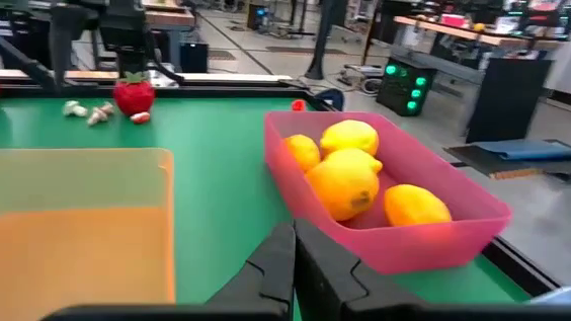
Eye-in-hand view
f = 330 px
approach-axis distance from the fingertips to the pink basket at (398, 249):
154 mm.
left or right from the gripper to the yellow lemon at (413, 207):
Right.
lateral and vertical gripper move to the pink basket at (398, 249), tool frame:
Right: 117 mm, down: 103 mm.
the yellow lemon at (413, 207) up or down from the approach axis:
Down.
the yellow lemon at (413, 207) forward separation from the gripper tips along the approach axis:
198 mm.
